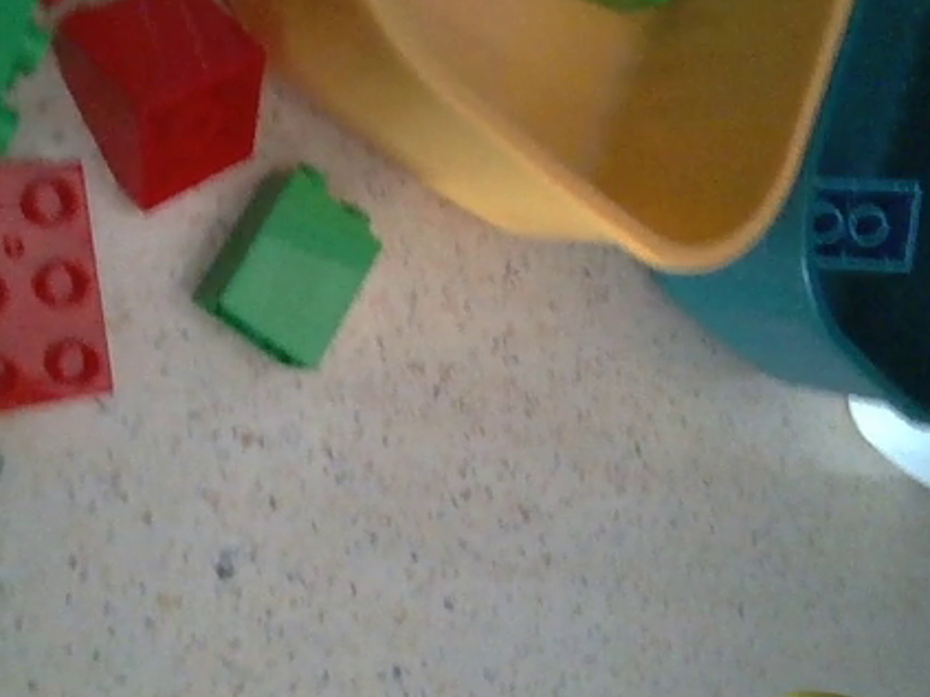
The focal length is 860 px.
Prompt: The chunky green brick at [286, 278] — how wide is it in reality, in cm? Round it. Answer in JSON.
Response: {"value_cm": 3}

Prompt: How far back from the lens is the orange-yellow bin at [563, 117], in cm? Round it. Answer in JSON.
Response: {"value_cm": 26}

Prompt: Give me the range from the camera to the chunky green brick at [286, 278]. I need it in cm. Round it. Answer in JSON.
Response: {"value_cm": 20}

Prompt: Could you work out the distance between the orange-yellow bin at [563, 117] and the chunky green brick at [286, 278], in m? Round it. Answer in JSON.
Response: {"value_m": 0.12}

